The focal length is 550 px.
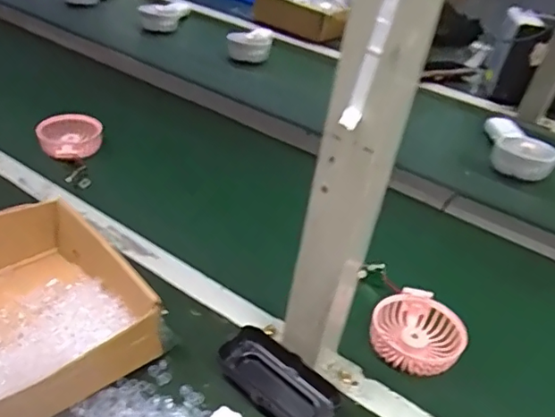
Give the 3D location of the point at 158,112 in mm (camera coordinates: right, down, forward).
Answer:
(-305, -242, 1406)

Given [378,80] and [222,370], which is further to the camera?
[222,370]

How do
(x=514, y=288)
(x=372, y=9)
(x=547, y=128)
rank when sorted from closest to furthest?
(x=372, y=9) → (x=514, y=288) → (x=547, y=128)

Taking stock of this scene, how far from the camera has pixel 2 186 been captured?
2.334 ft

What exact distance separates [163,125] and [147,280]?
91.8 centimetres

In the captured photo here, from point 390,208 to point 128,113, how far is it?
0.861 meters

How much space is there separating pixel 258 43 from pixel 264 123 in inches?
10.67

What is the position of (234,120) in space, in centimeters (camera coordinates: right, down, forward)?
(-11.2, -21.9, 141.2)

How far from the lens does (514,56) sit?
107.3 cm

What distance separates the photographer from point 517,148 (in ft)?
2.888

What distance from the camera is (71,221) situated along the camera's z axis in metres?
0.567

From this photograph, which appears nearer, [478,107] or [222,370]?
[222,370]

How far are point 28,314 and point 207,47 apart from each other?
99.8cm

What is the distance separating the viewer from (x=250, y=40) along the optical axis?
1.180 meters

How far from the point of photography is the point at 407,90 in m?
0.373

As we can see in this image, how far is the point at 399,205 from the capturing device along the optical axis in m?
0.780

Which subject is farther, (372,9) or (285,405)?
(285,405)

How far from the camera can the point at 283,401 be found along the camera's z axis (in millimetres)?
452

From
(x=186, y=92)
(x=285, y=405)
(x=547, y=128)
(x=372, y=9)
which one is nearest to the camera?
(x=372, y=9)

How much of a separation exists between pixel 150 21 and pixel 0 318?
0.955m

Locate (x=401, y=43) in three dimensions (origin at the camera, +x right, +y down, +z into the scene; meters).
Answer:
(0.072, -0.096, 0.342)

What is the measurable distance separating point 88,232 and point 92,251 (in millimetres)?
22

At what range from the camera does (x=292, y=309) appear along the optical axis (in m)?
0.465
